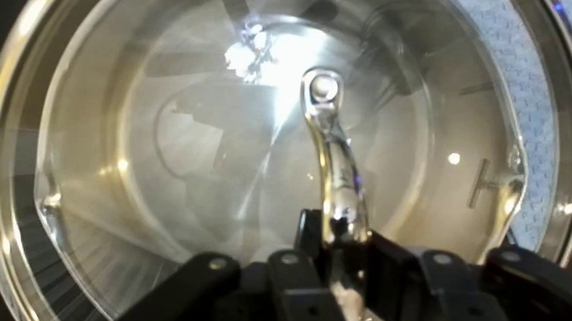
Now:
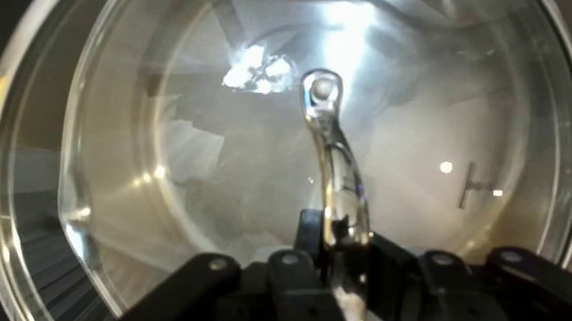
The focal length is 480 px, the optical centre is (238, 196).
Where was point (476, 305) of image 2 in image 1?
on the gripper
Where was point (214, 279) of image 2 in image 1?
on the gripper
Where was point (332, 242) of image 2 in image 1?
moved
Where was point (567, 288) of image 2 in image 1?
on the gripper
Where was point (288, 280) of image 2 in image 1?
on the gripper
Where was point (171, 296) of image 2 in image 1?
on the gripper
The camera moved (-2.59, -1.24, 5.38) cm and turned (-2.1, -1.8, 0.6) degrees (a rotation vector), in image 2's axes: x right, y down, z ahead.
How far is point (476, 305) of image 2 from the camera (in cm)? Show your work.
Match in image 1: it moves with the camera, so can't triangulate
Estimated depth ≈ 10.1 cm
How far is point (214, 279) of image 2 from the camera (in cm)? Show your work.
Match in image 1: it moves with the camera, so can't triangulate
Estimated depth ≈ 11.6 cm
